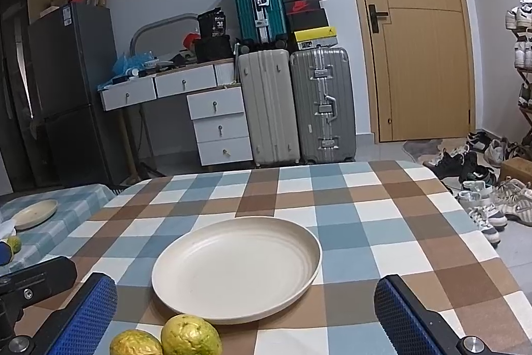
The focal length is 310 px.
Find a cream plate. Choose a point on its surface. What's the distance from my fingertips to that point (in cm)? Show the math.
Where the fingertips would meet: at (248, 277), depth ≈ 12.9 cm
Cream plate: at (241, 270), depth ≈ 37.1 cm
Forward = object depth − fingertip depth = 37.1 − 12.9 = 24.2 cm
Right of the fingertips ≈ -0.7 cm
Down from the fingertips ≈ 5.9 cm
Total distance = √(forward² + right² + down²) = √(24.2² + (-0.7)² + 5.9²) = 24.9 cm
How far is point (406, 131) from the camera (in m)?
2.246
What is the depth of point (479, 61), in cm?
184.9
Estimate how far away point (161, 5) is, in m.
2.096
